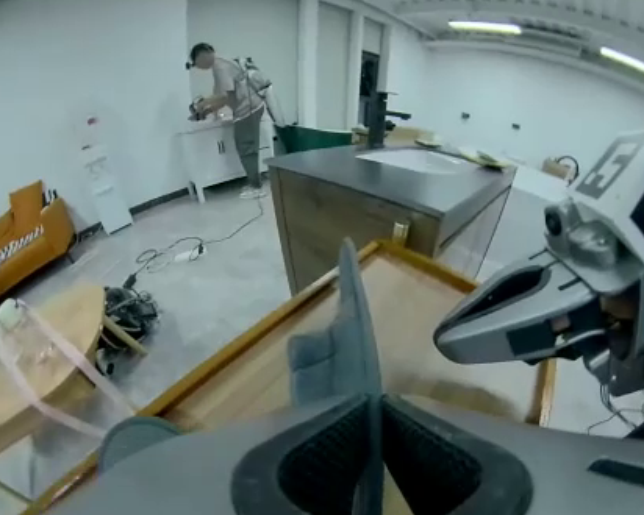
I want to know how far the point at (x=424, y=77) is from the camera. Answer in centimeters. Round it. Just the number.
421
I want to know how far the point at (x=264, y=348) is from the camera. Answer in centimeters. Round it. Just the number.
23
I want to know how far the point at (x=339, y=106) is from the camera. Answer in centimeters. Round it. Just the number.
369
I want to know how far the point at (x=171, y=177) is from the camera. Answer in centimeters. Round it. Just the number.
254
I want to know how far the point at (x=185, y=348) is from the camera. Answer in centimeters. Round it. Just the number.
100
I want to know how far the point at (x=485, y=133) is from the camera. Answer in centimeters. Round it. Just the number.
384
